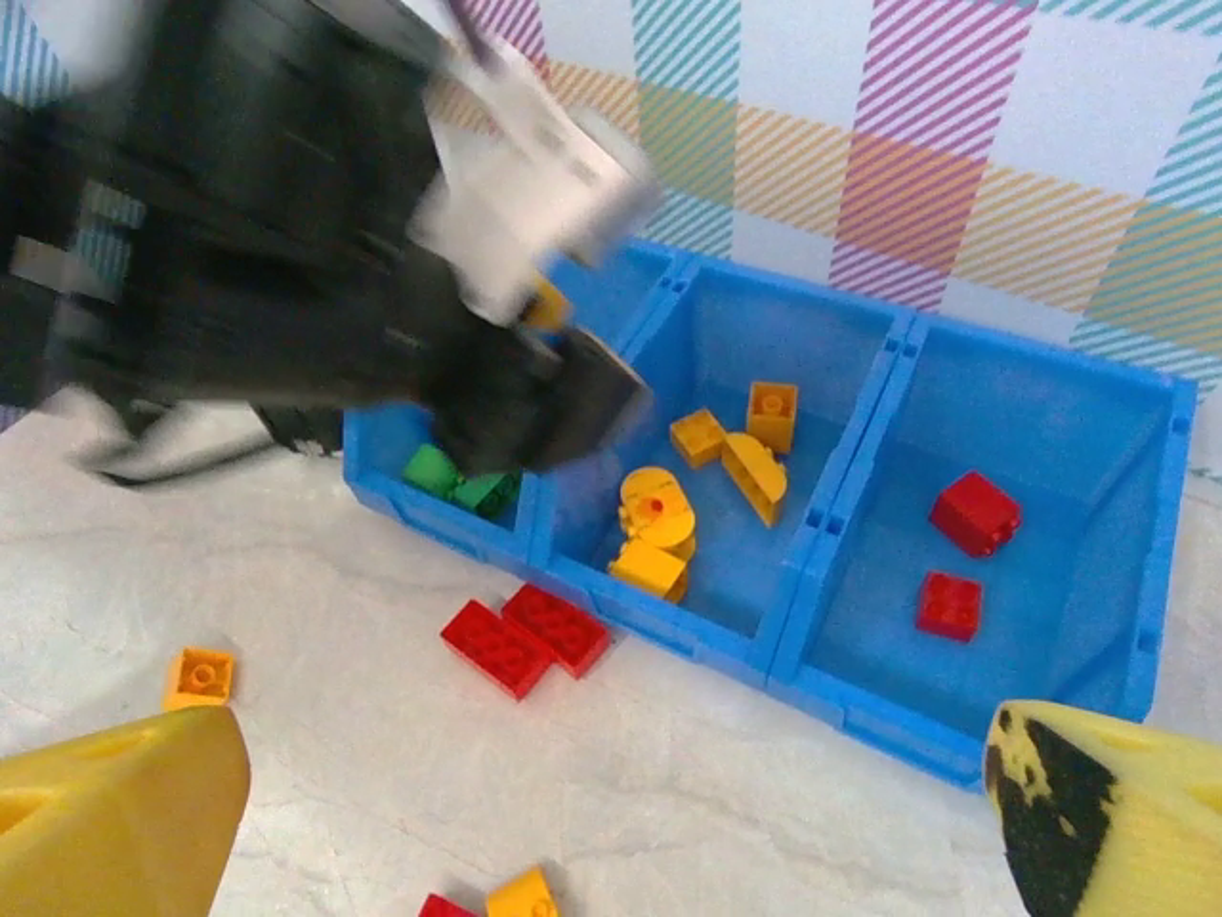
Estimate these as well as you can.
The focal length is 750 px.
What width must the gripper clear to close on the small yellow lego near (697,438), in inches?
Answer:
approximately 1.4 inches
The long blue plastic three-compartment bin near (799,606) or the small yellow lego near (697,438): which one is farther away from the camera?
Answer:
the small yellow lego
